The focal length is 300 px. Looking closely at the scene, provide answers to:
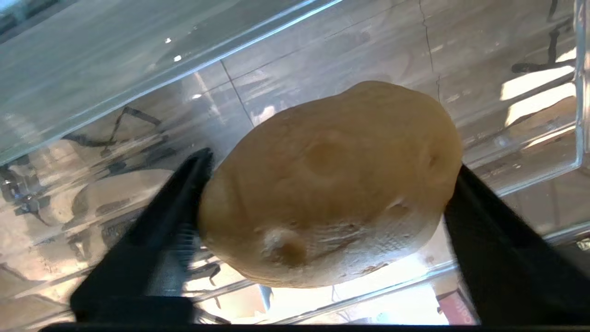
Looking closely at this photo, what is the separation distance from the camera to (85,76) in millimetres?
203

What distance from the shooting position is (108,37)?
189 millimetres

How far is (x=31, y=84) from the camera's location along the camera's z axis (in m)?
0.20

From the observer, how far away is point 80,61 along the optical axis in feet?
0.65

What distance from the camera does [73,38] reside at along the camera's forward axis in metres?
0.19

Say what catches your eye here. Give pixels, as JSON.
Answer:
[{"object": "potato", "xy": [329, 184]}]
